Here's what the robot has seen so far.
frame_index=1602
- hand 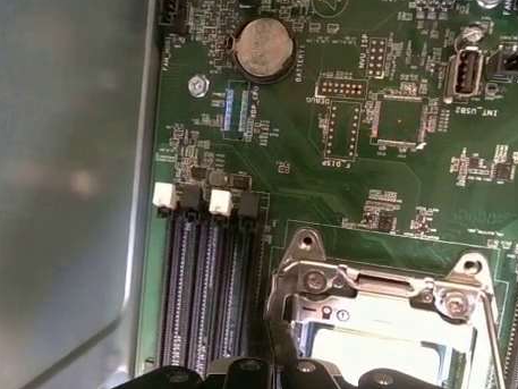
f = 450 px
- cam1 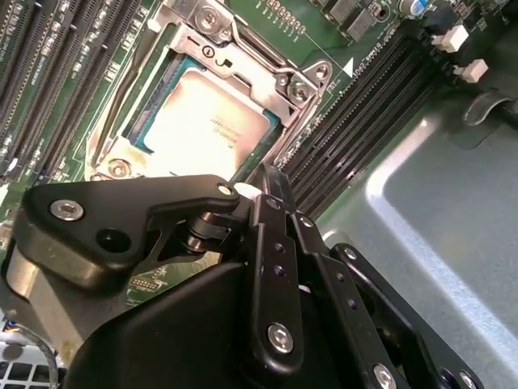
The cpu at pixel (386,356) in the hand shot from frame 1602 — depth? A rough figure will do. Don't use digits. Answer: one hundred fifty-five millimetres
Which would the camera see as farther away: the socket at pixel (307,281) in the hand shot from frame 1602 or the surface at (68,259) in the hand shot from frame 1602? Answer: the socket at pixel (307,281) in the hand shot from frame 1602
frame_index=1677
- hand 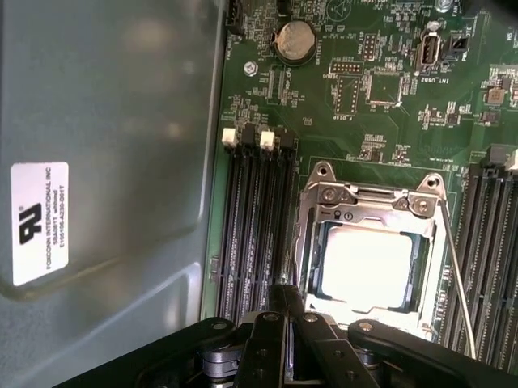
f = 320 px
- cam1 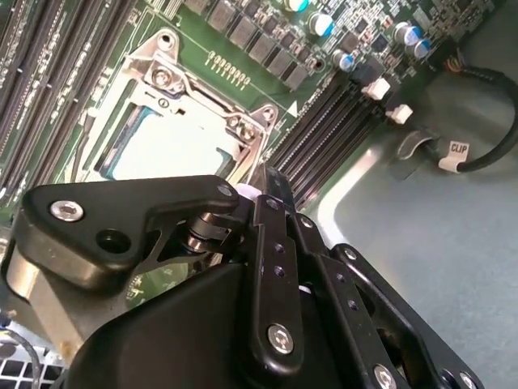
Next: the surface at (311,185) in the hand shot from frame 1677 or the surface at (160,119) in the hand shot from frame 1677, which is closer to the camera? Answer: the surface at (160,119) in the hand shot from frame 1677
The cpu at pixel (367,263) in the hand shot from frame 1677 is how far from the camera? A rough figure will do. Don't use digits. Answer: one hundred sixty-six millimetres
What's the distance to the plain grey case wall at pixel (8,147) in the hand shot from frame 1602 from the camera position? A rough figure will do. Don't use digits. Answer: one hundred one millimetres
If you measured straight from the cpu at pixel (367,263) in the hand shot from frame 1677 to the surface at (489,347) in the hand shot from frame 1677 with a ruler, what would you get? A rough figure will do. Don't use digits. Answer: seventy-four millimetres
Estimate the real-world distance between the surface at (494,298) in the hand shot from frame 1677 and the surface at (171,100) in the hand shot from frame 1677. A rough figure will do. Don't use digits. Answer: one hundred eighty-three millimetres
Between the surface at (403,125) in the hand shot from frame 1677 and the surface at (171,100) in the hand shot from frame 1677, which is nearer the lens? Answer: the surface at (171,100) in the hand shot from frame 1677
